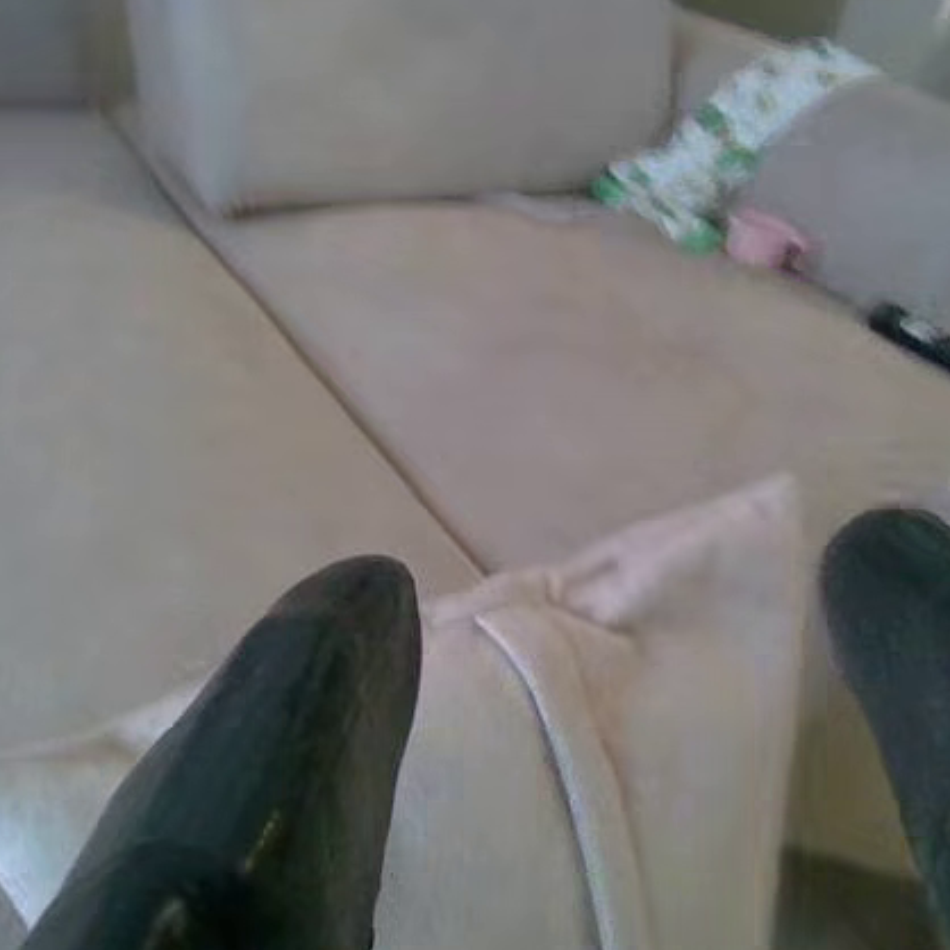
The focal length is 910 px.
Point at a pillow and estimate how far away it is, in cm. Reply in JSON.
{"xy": [321, 64], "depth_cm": 84.1}
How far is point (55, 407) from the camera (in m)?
0.546
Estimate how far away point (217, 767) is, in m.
0.063
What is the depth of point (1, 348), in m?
0.588
